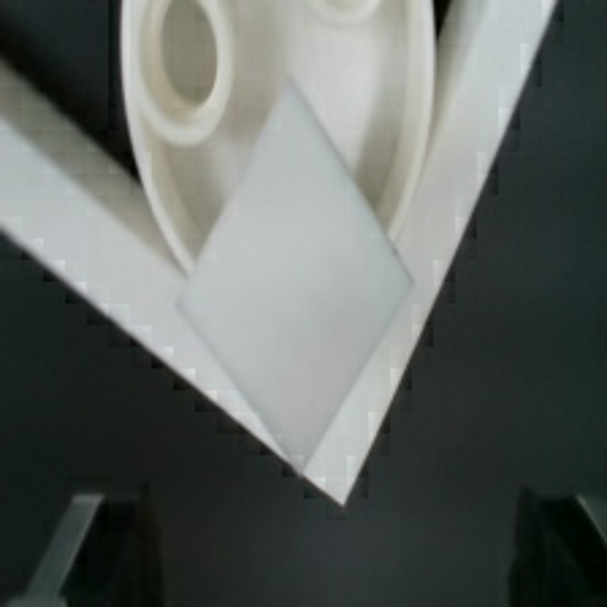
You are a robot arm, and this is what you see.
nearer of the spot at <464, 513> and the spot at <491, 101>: the spot at <491, 101>
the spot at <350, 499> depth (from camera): 21.2 centimeters
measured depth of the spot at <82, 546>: 7.0 centimeters
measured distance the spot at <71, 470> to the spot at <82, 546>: 14.5 centimeters
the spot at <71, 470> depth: 19.5 centimeters
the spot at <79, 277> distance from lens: 14.7 centimeters
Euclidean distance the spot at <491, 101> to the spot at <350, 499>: 12.2 centimeters
